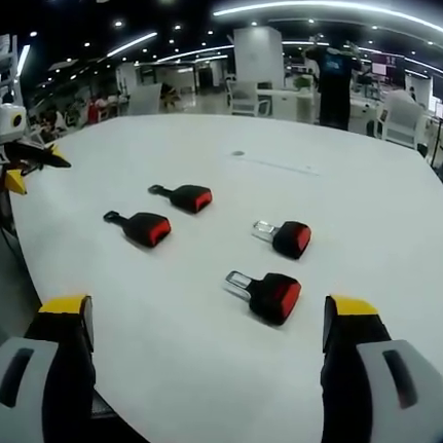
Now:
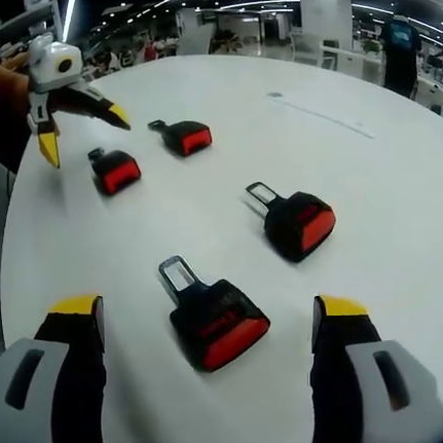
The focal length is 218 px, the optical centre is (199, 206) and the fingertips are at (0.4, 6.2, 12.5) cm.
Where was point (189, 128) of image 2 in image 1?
[196, 191]
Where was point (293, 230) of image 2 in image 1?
[292, 241]
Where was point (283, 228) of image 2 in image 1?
[286, 240]
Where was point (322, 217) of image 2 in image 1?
[304, 231]
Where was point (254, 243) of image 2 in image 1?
[268, 256]
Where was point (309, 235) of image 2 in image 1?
[301, 242]
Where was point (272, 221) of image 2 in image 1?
[277, 240]
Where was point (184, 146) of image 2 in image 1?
[196, 205]
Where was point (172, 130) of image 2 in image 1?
[181, 193]
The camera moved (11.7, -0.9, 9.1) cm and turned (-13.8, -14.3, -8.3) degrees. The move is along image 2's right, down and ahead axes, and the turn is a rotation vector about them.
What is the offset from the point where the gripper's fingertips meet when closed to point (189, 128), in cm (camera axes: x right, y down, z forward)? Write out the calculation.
In image 1: (196, 191)
Lens distortion: small
Without the rotation = (196, 191) rotated by (13.8, 14.3, 8.3) degrees = (259, 139)
Shift in x = 259 - 189 = 70 px
Pixels from centre = 259 - 199 = 60 px
Depth = (focal length * move right - pixels from centre * move ahead) / shift = (218 * 11.7 - 60 * 9.1) / 70 = (2550.6 - 546) / 70 = 2004.6 / 70 = 28.6 cm
Right of the camera ~ -1.3 cm
Down from the camera ~ -10.6 cm
Offset = (right, down, depth) - fingertips = (-1.3, -10.6, 28.6) - (0.4, 6.2, 12.5) = (-1.7, -16.8, 16.1) cm
If I closed now, would that point be between the fingertips? no
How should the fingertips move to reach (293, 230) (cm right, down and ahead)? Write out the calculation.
In image 1: (292, 241)
Lens distortion: too large to triangulate
Depth by eye ~ 14.9 cm
Right of the camera ~ 6.9 cm
Down from the camera ~ 1.8 cm
Offset = (right, down, depth) - fingertips = (6.9, 1.8, 14.9) - (0.4, 6.2, 12.5) = (6.5, -4.4, 2.4) cm
If I closed now, would that point be between the fingertips? no
